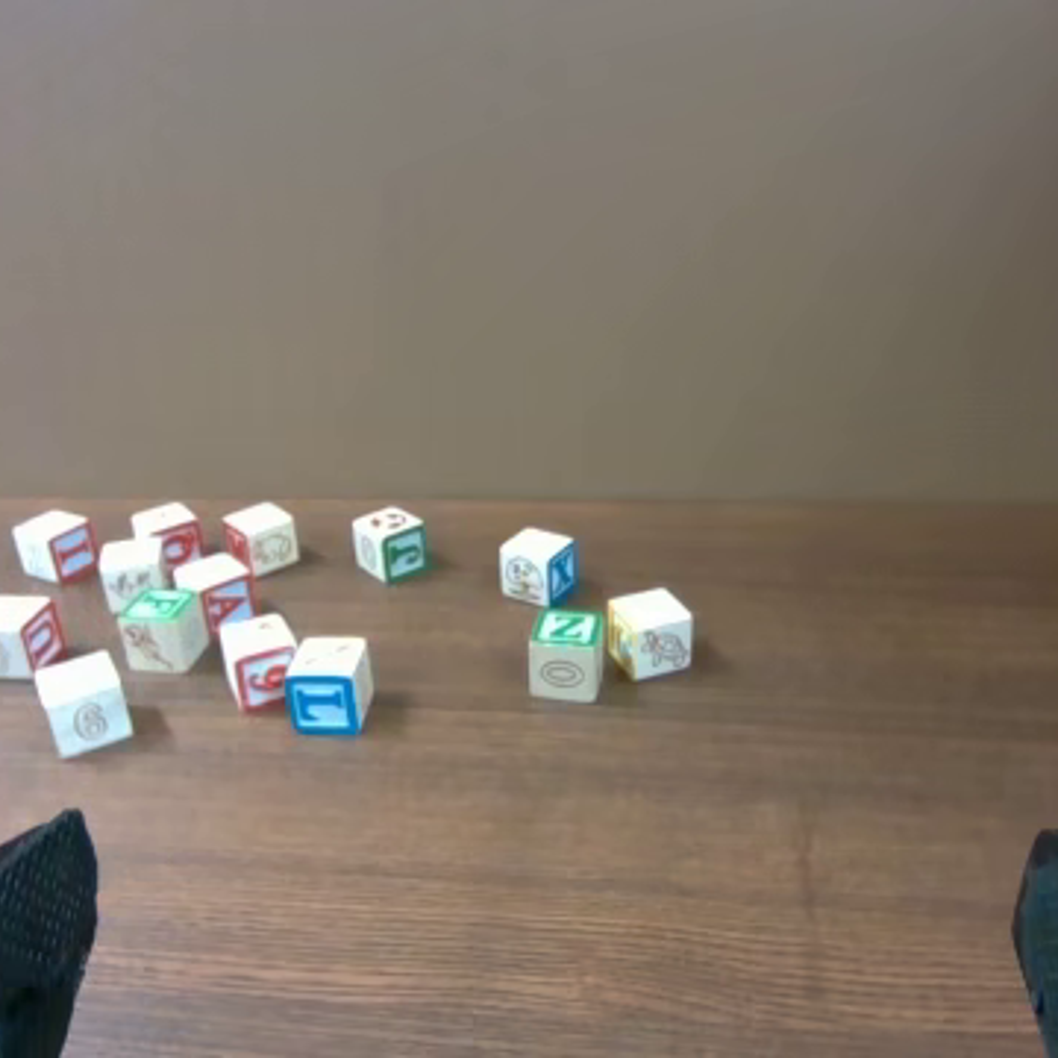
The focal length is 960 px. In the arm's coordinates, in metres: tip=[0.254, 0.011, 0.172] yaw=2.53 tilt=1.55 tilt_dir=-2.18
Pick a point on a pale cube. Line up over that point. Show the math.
Pale cube: pixel (80, 689)
Spot straight below the gripper: below the picture
Error right in the picture ≈ -0.204 m
Error up in the picture ≈ 0.258 m
Picture right, in the arm's axes = (cos(yaw), sin(yaw)) = (cos(2.53), sin(2.53)) = (-0.819, 0.574)
Picture up, in the arm's axes = (-sin(yaw), cos(yaw)) = (-0.574, -0.819)
Move = error right × picture right + error up × picture up = -0.204 × (-0.819, 0.574) + 0.258 × (-0.574, -0.819) = (0.019, -0.328) m
Target = tip + move = (0.254, 0.011) + (0.019, -0.328) = (0.273, -0.317) m
Distance to move = √(0.019² + (-0.328)²) = 0.329 m
Lined up already (within 0.02 m)? 0.329 ≥ 0.02, so no
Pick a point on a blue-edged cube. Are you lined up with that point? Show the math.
Blue-edged cube: pixel (327, 674)
Spot straight below the gripper: below the picture
Error right in the picture ≈ -0.103 m
Error up in the picture ≈ 0.270 m
Picture right, in the arm's axes = (cos(yaw), sin(yaw)) = (cos(2.53), sin(2.53)) = (-0.819, 0.574)
Picture up, in the arm's axes = (-sin(yaw), cos(yaw)) = (-0.574, -0.819)
Move = error right × picture right + error up × picture up = -0.103 × (-0.819, 0.574) + 0.270 × (-0.574, -0.819) = (-0.071, -0.280) m
Target = tip + move = (0.254, 0.011) + (-0.071, -0.280) = (0.183, -0.269) m
Distance to move = √((-0.071)² + (-0.280)²) = 0.289 m
Lined up (within 0.02 m)? 0.289 ≥ 0.02, so no
